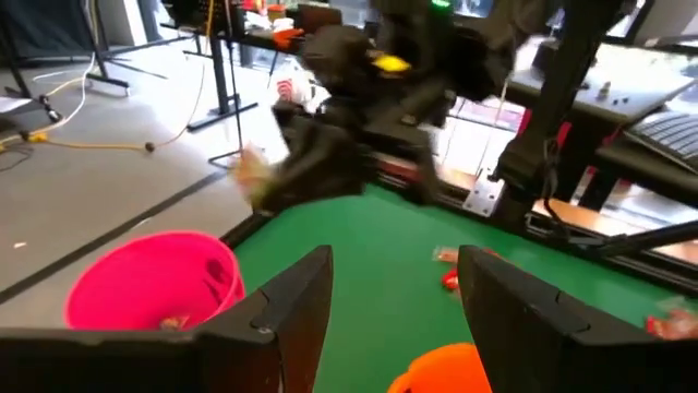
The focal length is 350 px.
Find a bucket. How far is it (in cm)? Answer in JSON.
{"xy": [168, 277], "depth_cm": 39.7}
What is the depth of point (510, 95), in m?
0.903
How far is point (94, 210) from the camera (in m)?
1.849
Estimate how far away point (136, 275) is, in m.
0.371
